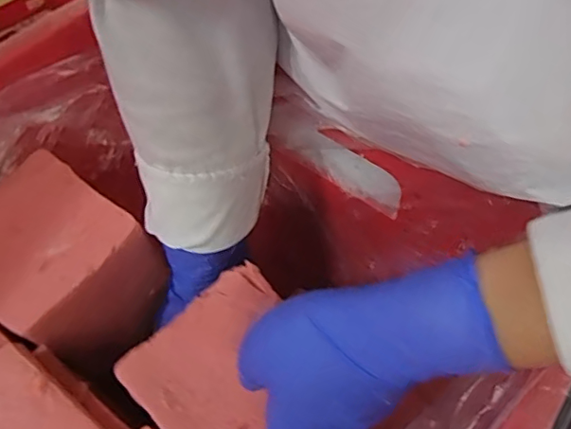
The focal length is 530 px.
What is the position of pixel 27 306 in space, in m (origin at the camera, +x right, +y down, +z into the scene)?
(-0.141, 0.052, 0.312)

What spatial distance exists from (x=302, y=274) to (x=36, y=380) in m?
0.233

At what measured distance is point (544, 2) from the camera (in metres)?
0.128

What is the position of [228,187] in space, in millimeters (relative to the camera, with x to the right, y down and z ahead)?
(-32, -15, 323)

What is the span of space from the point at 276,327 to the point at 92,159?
0.268 m

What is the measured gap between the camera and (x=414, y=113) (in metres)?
0.187

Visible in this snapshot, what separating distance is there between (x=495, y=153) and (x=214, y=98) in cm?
15.2

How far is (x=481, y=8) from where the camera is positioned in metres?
0.138

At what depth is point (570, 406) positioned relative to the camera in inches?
8.39

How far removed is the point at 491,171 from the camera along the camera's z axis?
19.4 centimetres

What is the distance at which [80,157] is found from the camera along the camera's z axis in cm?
42.4

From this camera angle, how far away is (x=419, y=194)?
0.321 metres

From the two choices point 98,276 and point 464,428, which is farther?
point 98,276

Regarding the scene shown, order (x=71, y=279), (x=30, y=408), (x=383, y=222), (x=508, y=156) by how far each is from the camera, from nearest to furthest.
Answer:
(x=508, y=156) → (x=30, y=408) → (x=71, y=279) → (x=383, y=222)

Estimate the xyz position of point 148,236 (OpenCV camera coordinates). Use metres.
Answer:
(-0.085, 0.015, 0.349)

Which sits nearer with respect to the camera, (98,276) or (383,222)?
(98,276)

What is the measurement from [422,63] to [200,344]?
0.204 metres

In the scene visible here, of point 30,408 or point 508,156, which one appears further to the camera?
point 30,408

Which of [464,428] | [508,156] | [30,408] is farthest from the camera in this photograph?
[30,408]

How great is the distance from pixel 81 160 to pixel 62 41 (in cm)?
9.4

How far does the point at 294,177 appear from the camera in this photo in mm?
399

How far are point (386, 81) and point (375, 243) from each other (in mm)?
224

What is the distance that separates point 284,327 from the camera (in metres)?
0.227
